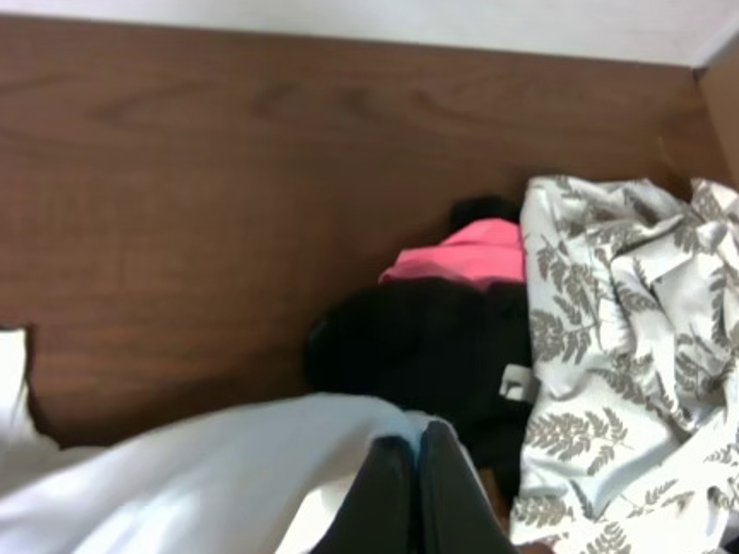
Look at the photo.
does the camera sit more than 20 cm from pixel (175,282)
yes
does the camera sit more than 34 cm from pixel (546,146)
yes
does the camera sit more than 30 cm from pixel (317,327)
yes
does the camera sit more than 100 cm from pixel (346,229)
no
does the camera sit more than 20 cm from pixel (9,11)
yes
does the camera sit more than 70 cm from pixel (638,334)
no
